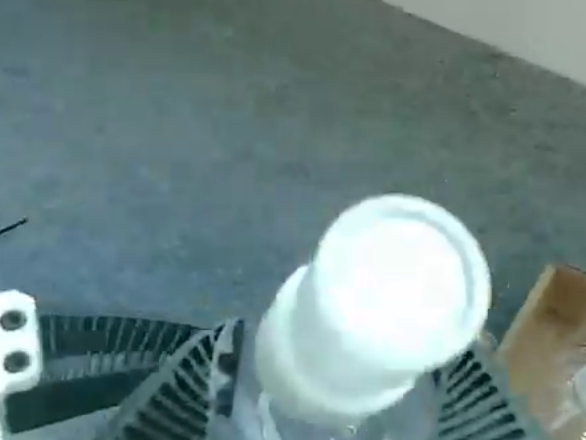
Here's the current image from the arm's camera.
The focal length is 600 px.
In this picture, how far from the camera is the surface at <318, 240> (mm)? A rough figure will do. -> 382
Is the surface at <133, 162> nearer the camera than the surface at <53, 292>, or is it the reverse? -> surface at <53, 292>
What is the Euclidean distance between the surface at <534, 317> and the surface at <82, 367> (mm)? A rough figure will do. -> 255
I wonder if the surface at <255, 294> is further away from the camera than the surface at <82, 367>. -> yep
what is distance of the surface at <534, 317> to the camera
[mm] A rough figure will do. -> 323
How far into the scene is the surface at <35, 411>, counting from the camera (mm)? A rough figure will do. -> 141
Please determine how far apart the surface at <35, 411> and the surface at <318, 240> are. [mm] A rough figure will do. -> 254
